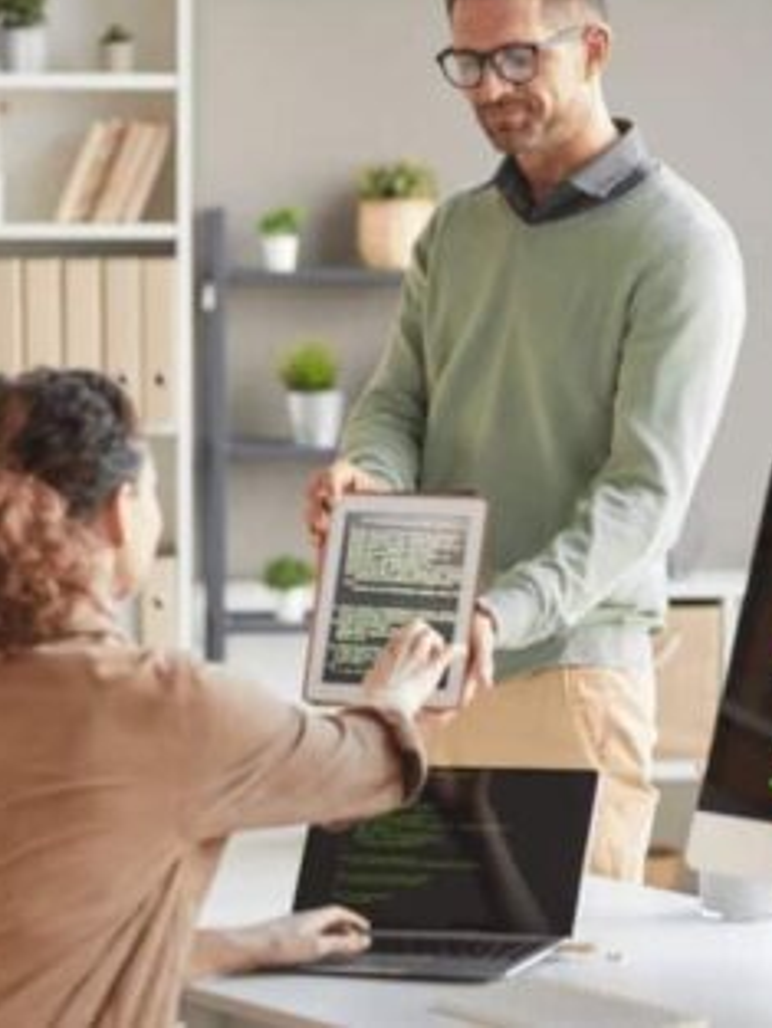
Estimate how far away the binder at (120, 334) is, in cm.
580.1
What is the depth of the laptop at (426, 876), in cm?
274.2
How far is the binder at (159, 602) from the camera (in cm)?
587.9
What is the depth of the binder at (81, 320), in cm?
579.3
